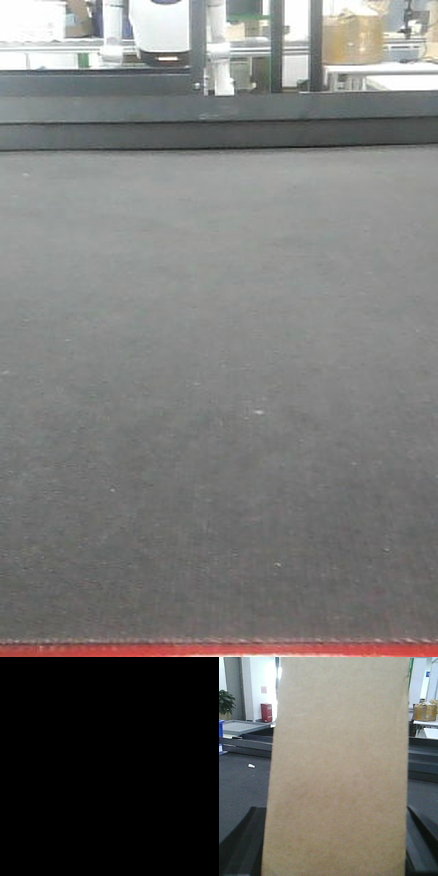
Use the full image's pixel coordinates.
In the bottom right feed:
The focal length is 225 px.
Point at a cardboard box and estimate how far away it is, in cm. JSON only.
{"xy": [339, 771], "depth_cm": 8.5}
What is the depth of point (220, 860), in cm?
7.7
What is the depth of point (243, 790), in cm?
84.6
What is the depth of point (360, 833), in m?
0.084
